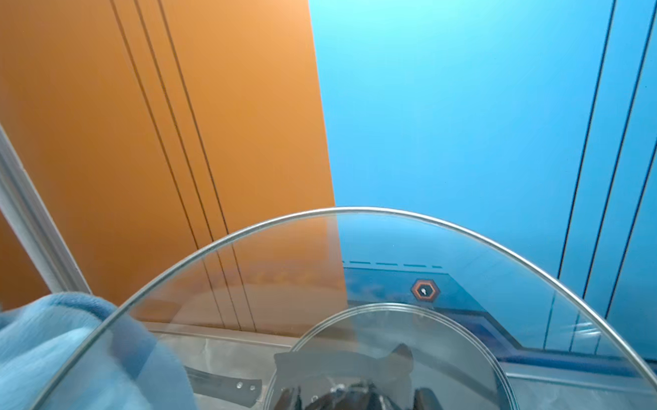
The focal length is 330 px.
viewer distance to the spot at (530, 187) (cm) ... 41
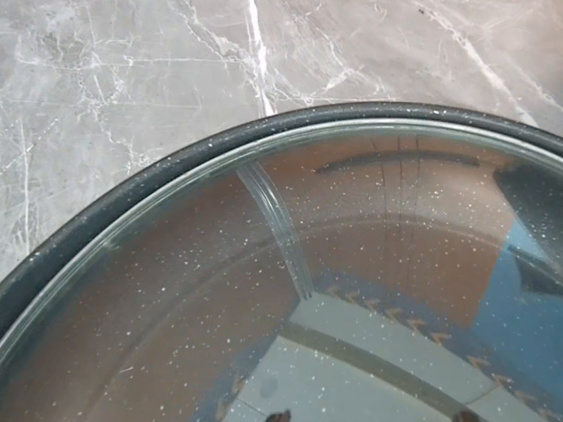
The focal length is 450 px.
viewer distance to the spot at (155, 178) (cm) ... 18
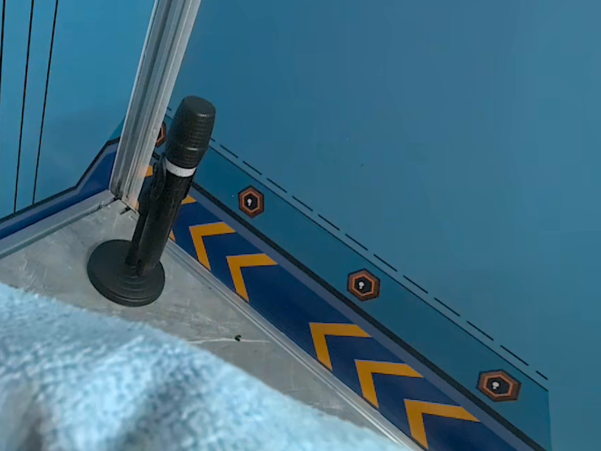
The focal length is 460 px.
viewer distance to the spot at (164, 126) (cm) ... 75
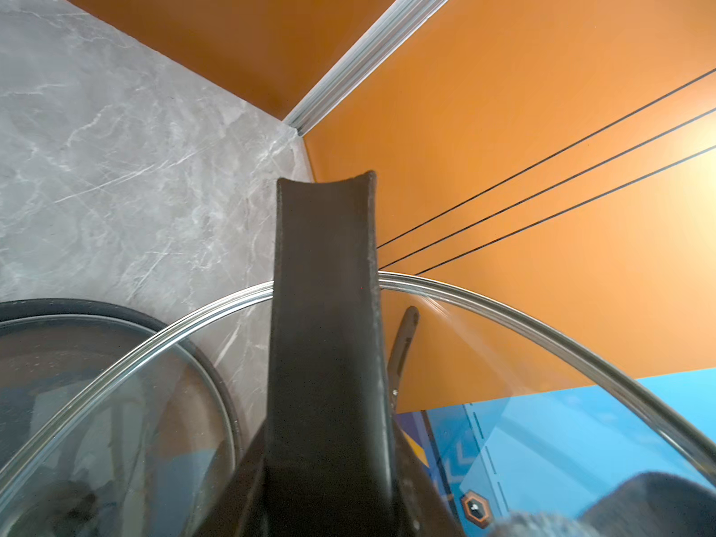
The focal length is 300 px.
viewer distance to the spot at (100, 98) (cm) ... 33
